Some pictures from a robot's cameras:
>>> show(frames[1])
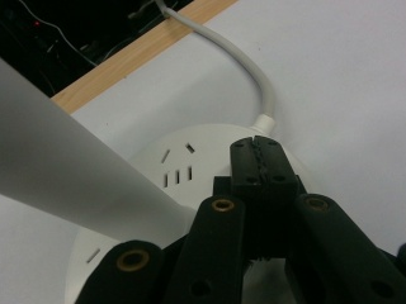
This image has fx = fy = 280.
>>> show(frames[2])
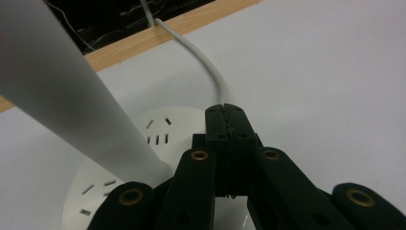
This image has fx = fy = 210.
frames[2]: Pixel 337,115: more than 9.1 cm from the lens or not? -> Yes.
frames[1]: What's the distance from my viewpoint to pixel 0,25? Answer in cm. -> 119.1
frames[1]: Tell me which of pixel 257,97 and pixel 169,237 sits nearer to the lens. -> pixel 169,237
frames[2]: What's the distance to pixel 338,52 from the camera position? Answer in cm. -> 19.5
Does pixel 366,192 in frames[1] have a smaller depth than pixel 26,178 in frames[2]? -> Yes.
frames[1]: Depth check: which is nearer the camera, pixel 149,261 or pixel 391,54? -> pixel 149,261
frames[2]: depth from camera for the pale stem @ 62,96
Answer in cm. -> 5.9
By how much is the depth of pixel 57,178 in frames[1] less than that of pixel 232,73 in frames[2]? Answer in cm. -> 13.9
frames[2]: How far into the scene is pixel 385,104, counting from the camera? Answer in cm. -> 15.3
